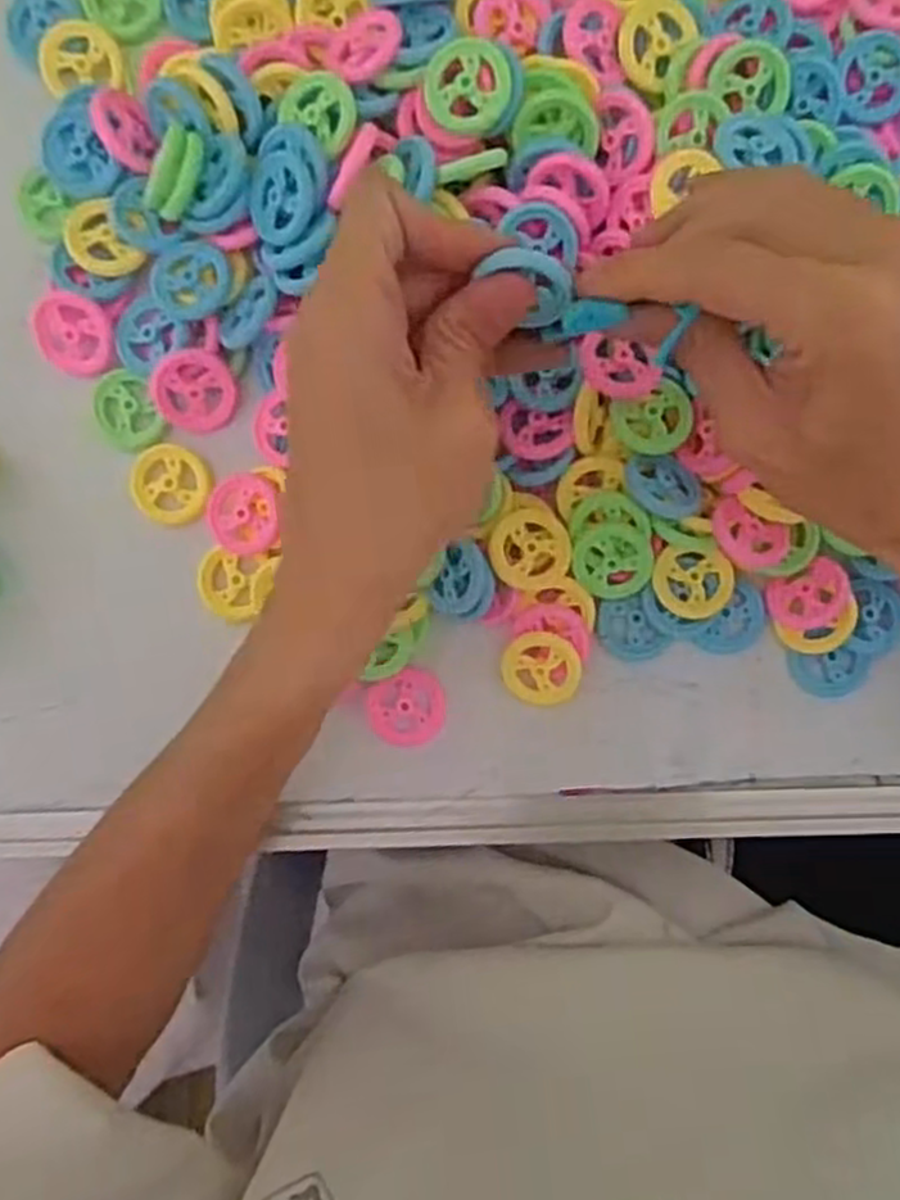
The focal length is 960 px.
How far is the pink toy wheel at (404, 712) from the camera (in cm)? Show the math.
Edges: (364, 707), (446, 707)
Actual size ~ 3.1 cm
Apparent size = 446 - 364 = 82 px
Distance = focal length * actual size / apparent size = 960 * 3.1 / 82 = 36.3 cm
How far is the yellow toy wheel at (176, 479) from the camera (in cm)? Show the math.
Edges: (171, 442), (171, 527)
Actual size ~ 3.2 cm
Apparent size = 527 - 442 = 85 px
Distance = focal length * actual size / apparent size = 960 * 3.2 / 85 = 36.1 cm
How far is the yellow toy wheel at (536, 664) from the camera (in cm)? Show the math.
Edges: (499, 669), (583, 669)
Actual size ~ 3.1 cm
Apparent size = 583 - 499 = 84 px
Distance = focal length * actual size / apparent size = 960 * 3.1 / 84 = 35.4 cm
